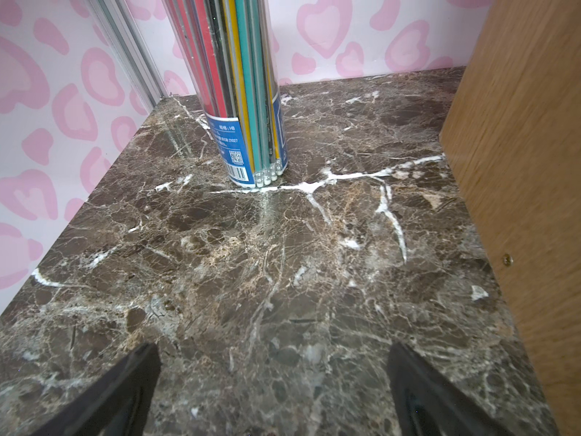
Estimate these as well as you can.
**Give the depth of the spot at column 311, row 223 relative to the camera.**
20.9cm

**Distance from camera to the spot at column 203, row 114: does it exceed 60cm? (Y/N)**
N

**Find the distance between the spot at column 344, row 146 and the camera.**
26.2cm

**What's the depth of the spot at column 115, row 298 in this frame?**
18.7cm

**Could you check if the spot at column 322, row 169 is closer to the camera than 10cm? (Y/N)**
N

